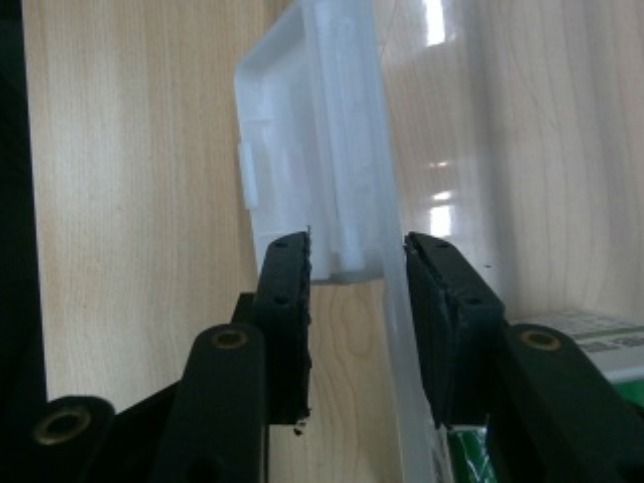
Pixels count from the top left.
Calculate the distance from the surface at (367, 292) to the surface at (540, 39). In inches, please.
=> 5.0 inches
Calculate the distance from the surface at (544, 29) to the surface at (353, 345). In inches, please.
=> 6.0 inches
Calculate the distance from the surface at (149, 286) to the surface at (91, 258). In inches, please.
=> 1.1 inches
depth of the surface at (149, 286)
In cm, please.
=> The surface at (149, 286) sits about 18.0 centimeters away.
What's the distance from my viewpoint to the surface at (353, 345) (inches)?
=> Roughly 7.0 inches from the viewpoint.
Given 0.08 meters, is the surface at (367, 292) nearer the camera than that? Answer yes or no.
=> no
